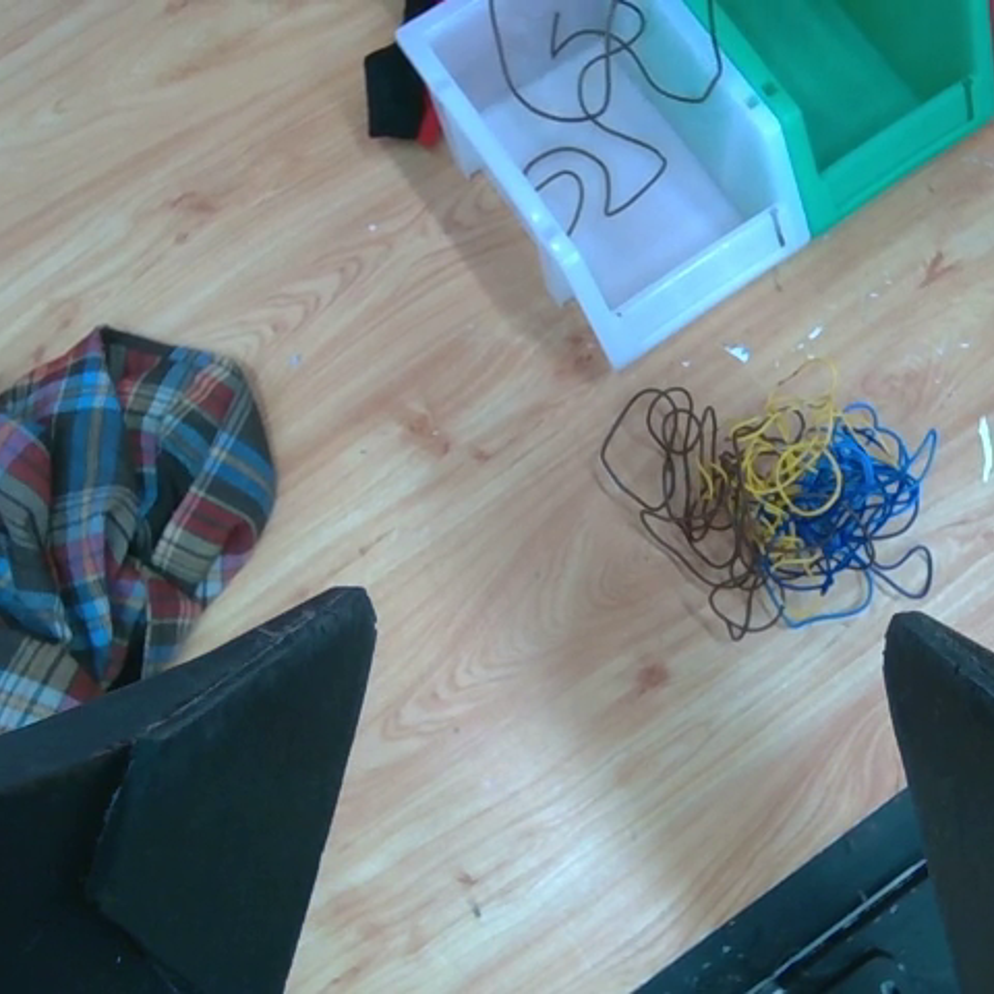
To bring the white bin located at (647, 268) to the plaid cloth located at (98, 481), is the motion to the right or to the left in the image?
left
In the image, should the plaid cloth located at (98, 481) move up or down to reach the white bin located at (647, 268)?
up
